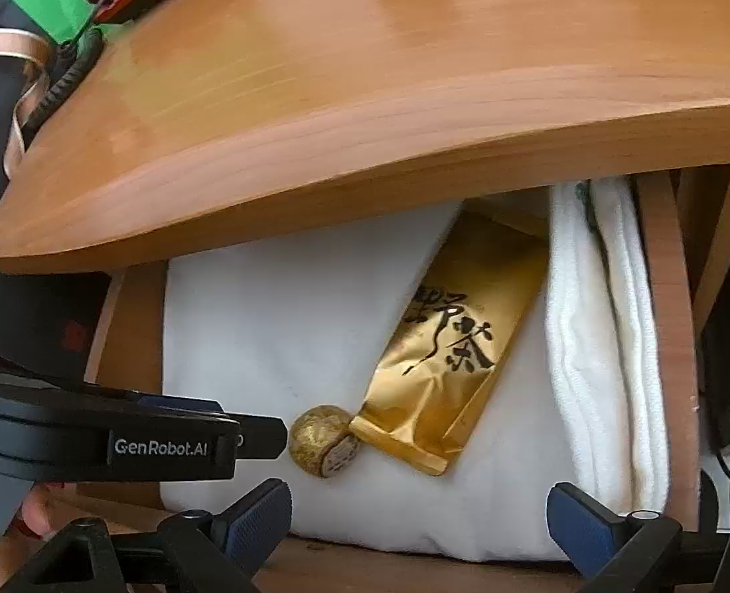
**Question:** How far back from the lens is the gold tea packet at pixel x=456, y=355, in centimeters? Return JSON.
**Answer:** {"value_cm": 22.8}

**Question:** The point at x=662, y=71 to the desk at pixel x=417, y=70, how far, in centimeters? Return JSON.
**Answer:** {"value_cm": 6.6}

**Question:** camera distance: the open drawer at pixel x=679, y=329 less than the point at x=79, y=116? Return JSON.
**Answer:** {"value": true}

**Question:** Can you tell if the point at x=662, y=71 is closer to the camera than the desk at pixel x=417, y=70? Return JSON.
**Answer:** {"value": true}

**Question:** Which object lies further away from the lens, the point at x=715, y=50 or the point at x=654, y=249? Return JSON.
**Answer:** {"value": "point at x=654, y=249"}

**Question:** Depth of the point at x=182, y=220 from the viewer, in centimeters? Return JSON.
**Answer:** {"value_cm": 15.9}

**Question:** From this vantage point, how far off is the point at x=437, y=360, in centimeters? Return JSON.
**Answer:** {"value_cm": 23.1}

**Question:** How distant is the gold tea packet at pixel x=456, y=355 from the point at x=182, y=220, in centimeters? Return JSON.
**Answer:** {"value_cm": 13.6}

